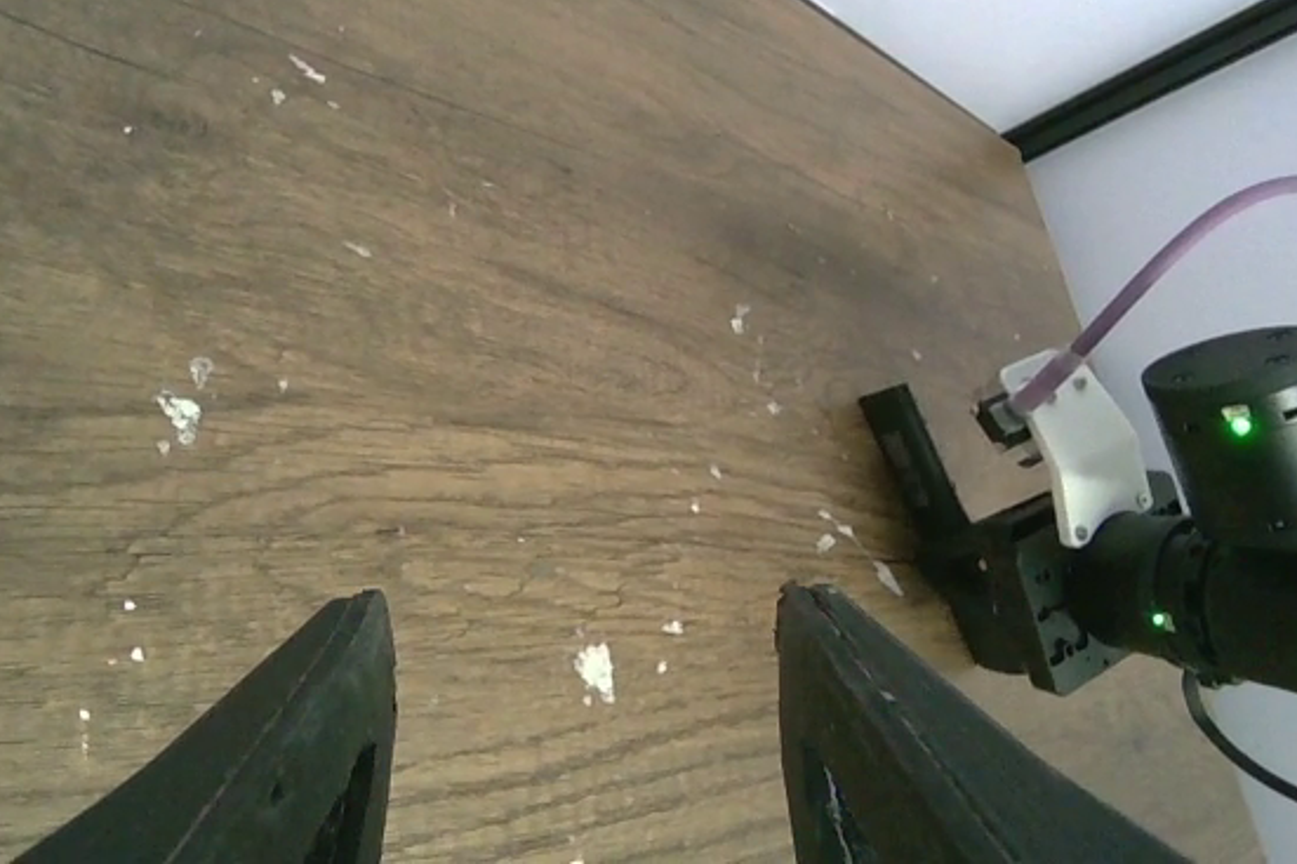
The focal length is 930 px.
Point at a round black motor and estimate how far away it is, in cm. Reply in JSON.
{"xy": [1236, 399], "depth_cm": 29.8}
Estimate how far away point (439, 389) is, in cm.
31.8
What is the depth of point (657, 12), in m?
0.52
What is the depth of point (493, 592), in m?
0.30
